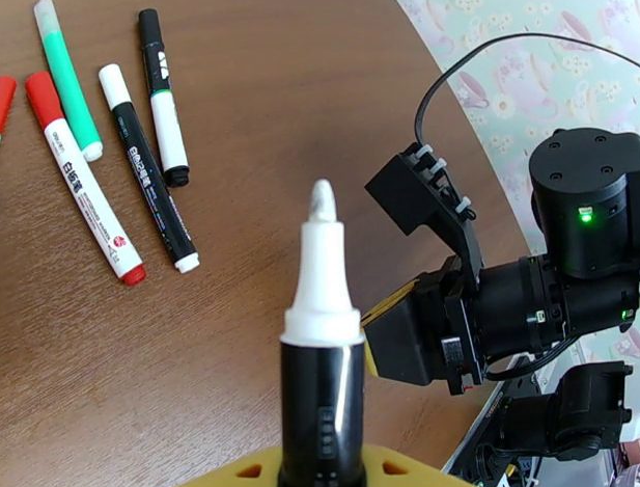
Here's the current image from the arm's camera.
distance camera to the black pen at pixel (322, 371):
6.6 cm
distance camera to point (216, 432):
23.4 cm
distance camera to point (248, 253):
28.8 cm
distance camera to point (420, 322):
25.9 cm
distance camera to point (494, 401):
41.6 cm
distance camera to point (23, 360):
17.8 cm
